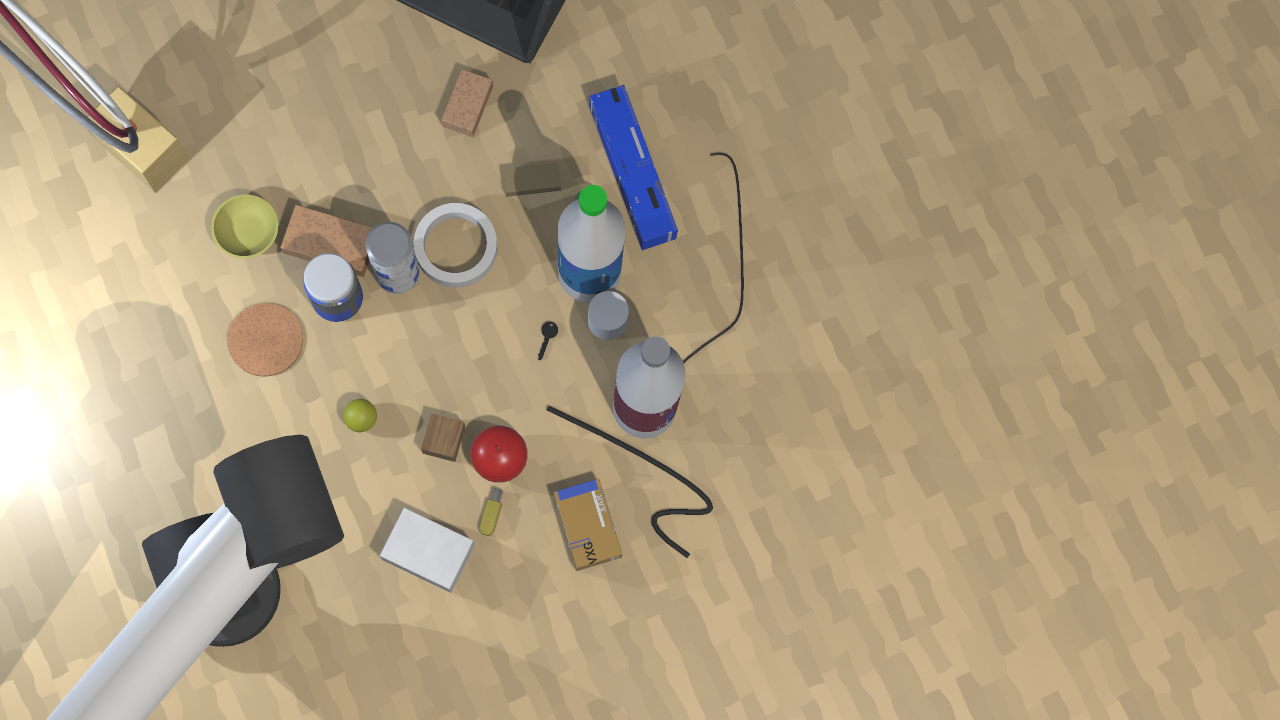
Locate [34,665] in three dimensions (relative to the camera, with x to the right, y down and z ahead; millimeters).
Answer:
(-696, 351, 2347)

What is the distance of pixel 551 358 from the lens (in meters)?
2.450

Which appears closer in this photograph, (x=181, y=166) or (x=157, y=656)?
(x=157, y=656)

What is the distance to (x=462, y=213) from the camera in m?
2.463

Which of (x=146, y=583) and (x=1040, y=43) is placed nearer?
(x=146, y=583)

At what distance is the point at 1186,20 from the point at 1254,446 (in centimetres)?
54.8

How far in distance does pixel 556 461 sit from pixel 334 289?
1.085ft

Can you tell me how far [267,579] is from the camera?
2344mm

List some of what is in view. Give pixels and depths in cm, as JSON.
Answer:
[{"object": "ball", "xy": [359, 415], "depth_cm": 238.6}, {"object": "bottle", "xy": [590, 245], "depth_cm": 226.3}]

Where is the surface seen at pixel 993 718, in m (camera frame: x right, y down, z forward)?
(0.411, 0.417, 2.374)

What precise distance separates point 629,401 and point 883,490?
14.25 inches

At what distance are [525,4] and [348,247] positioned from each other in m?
0.382

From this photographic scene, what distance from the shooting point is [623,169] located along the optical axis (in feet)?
8.082

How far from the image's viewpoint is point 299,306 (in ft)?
8.046

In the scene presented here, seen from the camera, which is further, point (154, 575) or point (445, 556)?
point (445, 556)

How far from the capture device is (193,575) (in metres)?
1.984

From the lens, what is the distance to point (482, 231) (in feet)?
8.138

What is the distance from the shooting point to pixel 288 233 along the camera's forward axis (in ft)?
8.016
